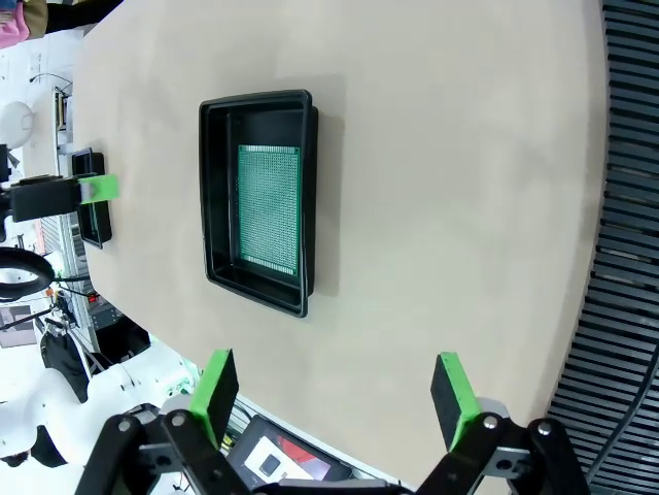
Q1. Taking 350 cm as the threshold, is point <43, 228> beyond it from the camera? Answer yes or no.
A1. No

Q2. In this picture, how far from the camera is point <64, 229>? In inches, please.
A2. 56.6 in

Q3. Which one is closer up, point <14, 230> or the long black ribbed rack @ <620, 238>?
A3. The long black ribbed rack @ <620, 238>

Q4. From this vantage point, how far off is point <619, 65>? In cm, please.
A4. 13.6 cm

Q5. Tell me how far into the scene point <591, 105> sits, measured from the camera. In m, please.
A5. 0.170 m

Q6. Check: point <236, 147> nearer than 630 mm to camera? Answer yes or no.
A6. Yes

